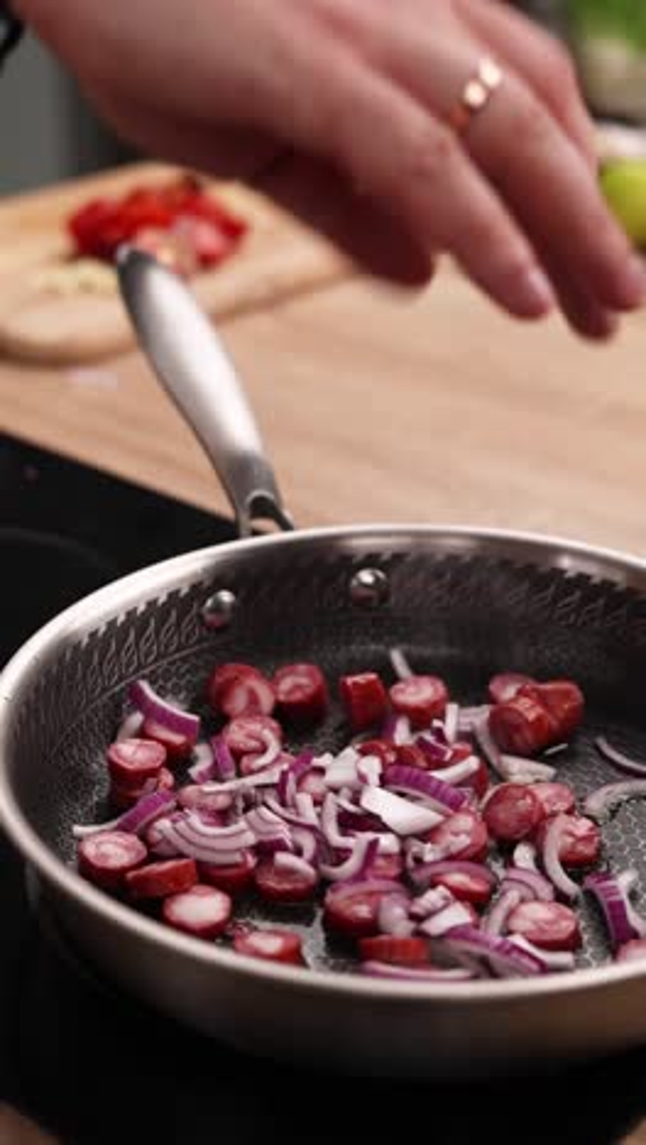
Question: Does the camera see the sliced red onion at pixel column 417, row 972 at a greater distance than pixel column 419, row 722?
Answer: Nope.

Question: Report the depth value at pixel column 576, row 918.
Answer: Roughly 980 millimetres.

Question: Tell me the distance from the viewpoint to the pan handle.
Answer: Roughly 1247 millimetres.

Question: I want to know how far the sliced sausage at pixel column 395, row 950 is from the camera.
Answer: Roughly 942 millimetres.

